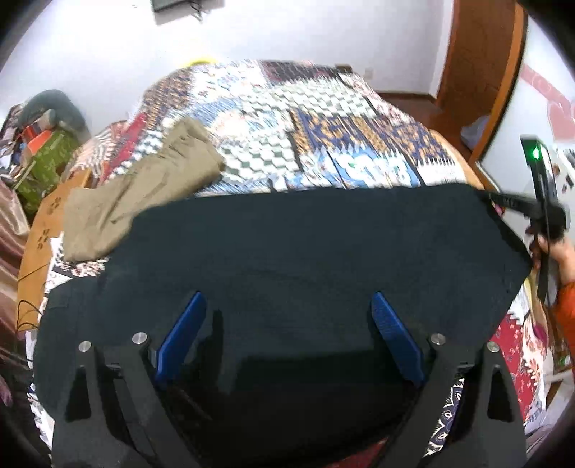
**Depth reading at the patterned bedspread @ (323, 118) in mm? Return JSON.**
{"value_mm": 356}

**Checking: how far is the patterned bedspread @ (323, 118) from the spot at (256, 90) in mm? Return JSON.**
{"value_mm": 232}

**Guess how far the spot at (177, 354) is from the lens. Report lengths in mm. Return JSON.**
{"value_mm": 71}

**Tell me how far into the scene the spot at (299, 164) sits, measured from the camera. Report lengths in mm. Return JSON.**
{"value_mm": 276}

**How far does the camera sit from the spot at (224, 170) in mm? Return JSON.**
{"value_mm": 258}

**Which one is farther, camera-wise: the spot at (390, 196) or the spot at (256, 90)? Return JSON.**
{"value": "spot at (256, 90)"}

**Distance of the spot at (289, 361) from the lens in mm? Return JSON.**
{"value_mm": 117}

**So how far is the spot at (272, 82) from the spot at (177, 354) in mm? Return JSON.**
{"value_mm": 583}

